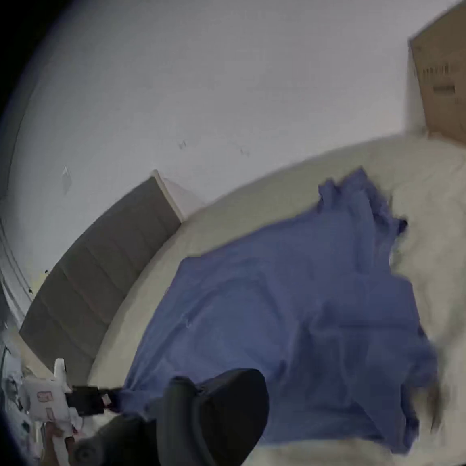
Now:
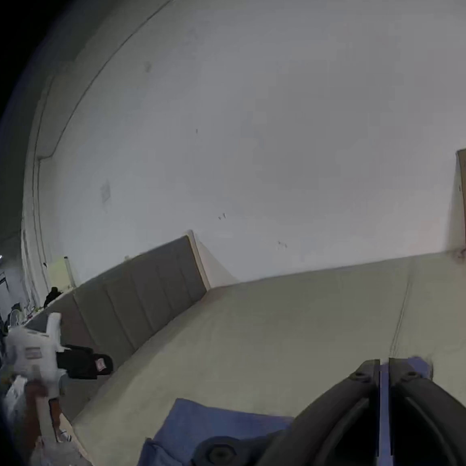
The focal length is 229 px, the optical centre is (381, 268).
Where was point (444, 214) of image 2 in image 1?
[400, 97]
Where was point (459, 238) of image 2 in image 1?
[419, 118]
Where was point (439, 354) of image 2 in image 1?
[399, 189]
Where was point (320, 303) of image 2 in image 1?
[287, 186]
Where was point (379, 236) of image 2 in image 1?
[339, 125]
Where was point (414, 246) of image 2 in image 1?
[375, 130]
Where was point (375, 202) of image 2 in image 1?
[330, 94]
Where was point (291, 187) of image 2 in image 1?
[246, 97]
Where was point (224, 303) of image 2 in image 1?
[198, 221]
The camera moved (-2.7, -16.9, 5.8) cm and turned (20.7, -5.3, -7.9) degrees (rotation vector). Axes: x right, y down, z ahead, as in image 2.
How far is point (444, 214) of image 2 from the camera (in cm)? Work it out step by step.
In image 1: (400, 97)
Lens distortion: too large to triangulate
Estimated depth: about 108.9 cm
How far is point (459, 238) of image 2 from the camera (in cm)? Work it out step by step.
In image 1: (419, 118)
Lens distortion: too large to triangulate
Estimated depth: about 113.2 cm
